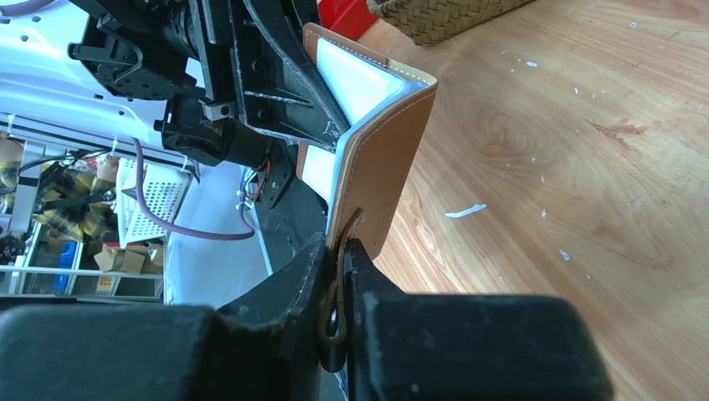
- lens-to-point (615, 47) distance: 8 inches
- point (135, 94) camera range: 13 inches
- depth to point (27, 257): 143 inches
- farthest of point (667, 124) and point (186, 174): Point (186, 174)
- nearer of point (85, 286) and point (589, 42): Point (589, 42)
